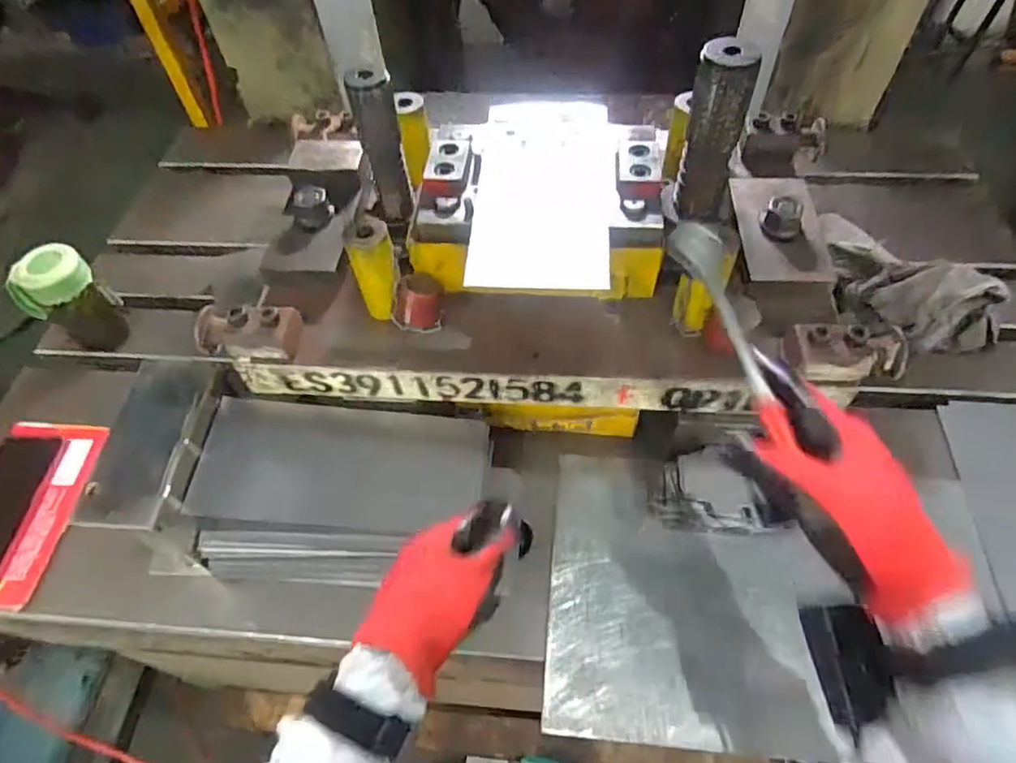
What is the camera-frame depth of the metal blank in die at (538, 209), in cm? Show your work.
Edges: (538, 101), (539, 293)
True size across the view: about 18.4 cm
Apparent size = sqrt((539 - 538)^2 + (293 - 101)^2) = 192 px
Focal length: about 610 px
Depth = focal length * true size / apparent size = 610 * 18.4 / 192 = 58.5 cm
